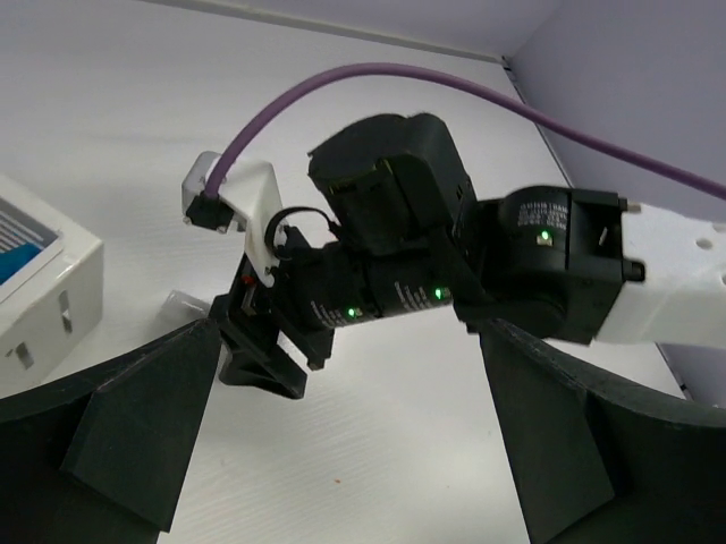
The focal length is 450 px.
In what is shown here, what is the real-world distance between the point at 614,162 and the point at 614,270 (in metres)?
0.68

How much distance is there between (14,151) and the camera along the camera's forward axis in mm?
365

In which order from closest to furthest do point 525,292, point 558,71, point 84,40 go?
point 525,292
point 84,40
point 558,71

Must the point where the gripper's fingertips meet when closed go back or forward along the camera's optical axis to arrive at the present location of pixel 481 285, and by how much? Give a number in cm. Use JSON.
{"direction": "forward", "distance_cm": 7.9}

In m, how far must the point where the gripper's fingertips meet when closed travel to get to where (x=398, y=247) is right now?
0.10

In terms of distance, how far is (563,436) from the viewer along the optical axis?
90 millimetres

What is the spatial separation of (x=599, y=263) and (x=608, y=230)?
0.03m

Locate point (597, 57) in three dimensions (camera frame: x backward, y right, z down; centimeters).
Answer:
(-77.3, 40.6, -39.0)

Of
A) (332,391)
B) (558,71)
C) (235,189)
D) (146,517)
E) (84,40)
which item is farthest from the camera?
(558,71)

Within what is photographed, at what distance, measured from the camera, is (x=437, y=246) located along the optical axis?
226 millimetres

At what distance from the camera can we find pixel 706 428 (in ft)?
0.17

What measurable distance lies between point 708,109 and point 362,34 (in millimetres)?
532

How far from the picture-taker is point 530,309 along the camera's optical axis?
0.22 metres

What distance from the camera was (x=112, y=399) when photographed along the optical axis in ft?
0.30

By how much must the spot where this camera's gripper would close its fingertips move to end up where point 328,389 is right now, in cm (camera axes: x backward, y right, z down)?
(-25.9, -2.9, 8.6)

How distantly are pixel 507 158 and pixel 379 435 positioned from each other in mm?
510

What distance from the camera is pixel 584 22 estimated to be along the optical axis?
30.74 inches

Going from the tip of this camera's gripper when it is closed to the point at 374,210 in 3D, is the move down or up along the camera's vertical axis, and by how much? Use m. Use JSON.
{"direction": "up", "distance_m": 0.050}

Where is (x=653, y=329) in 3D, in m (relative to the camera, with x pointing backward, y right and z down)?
(-0.224, 0.147, 0.026)

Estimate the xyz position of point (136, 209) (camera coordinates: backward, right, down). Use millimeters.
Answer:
(-393, -205, -62)

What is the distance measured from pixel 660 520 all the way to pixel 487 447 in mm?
433

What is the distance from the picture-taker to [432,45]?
773mm

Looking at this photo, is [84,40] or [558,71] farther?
[558,71]

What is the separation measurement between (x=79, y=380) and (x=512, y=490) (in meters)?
0.47

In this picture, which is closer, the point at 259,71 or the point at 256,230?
the point at 256,230

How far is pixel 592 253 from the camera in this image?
21.5cm

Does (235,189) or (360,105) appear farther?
(360,105)
